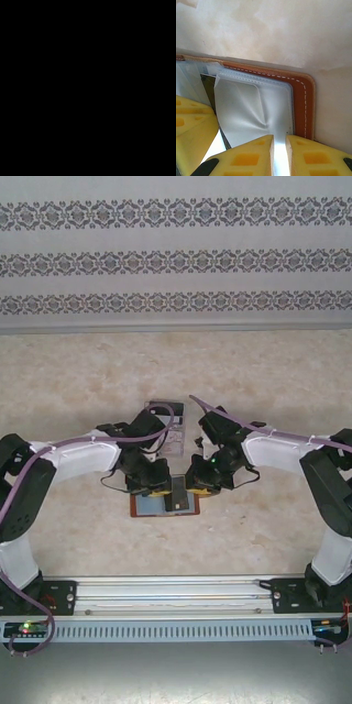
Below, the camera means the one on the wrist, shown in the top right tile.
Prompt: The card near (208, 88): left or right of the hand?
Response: Left.

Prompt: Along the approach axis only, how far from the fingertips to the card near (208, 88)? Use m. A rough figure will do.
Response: Around 0.03 m.

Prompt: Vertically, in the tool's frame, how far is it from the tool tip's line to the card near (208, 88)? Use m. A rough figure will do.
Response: 0.02 m up.

